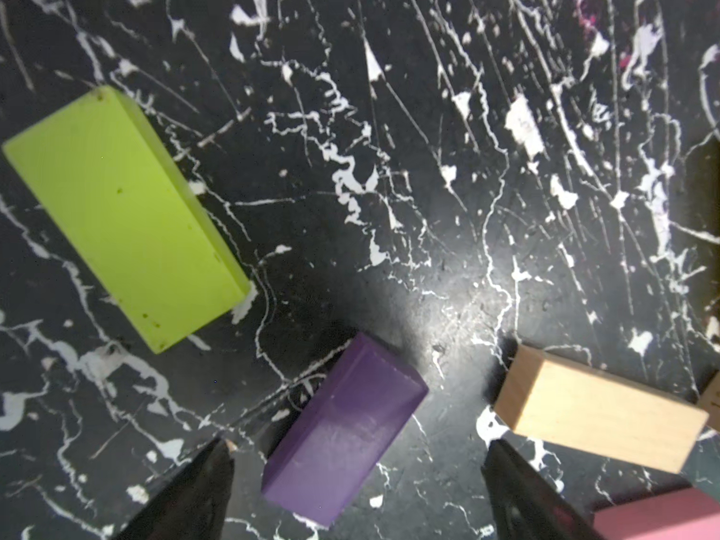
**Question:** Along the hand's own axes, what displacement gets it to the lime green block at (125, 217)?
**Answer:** left 63 mm, up 64 mm, forward 19 mm

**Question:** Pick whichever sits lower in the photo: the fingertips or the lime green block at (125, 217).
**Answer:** the fingertips

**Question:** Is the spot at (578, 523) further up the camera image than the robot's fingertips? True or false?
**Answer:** false

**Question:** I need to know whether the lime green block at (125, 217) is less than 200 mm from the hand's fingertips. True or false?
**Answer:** true

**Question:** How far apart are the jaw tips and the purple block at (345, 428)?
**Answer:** around 13 mm

